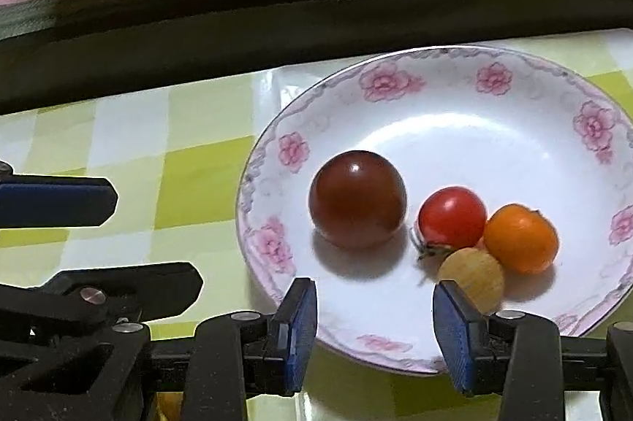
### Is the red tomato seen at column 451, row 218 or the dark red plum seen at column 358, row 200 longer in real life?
the dark red plum

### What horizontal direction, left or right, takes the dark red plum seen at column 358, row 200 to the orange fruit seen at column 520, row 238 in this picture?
right

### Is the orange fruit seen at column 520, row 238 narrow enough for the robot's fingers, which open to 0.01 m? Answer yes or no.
no

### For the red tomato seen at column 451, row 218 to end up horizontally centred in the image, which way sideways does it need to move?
left

